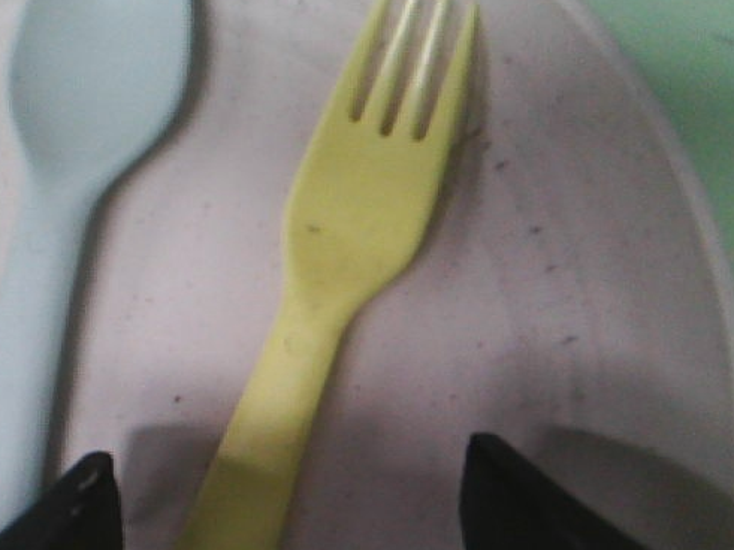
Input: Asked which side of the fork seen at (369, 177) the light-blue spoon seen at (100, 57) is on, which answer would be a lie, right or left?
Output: Right.
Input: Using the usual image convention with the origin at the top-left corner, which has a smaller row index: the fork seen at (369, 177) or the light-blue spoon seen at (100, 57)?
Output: The light-blue spoon.
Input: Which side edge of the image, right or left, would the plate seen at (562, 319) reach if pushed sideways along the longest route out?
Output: Left.
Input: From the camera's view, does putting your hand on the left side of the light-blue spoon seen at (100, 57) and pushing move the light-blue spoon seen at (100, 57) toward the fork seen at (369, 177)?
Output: Yes.
